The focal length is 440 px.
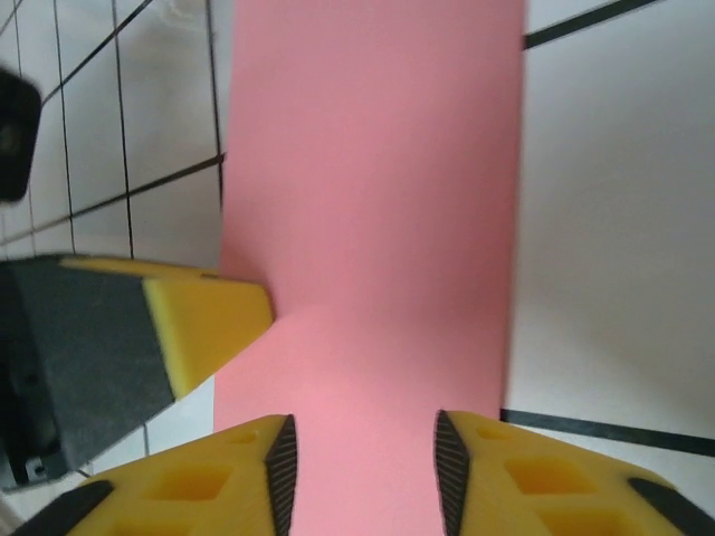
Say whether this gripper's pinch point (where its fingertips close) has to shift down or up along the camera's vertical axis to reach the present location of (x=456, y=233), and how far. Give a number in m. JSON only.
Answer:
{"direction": "up", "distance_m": 0.046}

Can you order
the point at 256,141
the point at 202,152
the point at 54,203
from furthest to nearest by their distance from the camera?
the point at 54,203
the point at 202,152
the point at 256,141

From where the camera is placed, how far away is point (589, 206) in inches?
4.22

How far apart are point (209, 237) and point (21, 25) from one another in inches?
13.44

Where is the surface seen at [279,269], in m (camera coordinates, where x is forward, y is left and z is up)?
(0.180, 0.031, 0.001)

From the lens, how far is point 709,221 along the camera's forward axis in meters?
0.093

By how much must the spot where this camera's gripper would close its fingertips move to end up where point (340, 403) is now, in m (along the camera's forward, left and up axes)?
(0.070, 0.008, -0.014)

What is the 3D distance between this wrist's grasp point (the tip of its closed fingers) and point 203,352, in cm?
5.9

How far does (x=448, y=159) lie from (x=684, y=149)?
5.7cm

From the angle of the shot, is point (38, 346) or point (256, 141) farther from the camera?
point (256, 141)

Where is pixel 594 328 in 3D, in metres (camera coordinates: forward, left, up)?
(0.108, -0.058, -0.014)

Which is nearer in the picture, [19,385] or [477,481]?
[477,481]

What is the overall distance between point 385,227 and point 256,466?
3.67 inches

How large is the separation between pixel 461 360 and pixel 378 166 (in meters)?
0.068

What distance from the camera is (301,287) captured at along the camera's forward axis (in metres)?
0.172

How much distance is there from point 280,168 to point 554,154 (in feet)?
0.342

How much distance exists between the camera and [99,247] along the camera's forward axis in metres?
0.298

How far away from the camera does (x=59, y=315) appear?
0.116 meters

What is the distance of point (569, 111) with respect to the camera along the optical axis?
0.358 ft

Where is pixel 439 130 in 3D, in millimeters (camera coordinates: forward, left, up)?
(132, -25, 43)

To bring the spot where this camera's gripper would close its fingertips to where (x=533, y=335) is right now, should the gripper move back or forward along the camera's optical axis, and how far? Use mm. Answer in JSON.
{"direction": "forward", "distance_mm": 24}

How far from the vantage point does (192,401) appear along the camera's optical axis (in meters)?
0.231

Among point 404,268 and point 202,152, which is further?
point 202,152

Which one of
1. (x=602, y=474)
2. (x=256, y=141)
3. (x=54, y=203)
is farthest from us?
(x=54, y=203)

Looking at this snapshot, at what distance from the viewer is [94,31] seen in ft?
0.942

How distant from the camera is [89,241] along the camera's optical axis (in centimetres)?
30.9

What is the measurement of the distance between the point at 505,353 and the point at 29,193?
0.444 meters
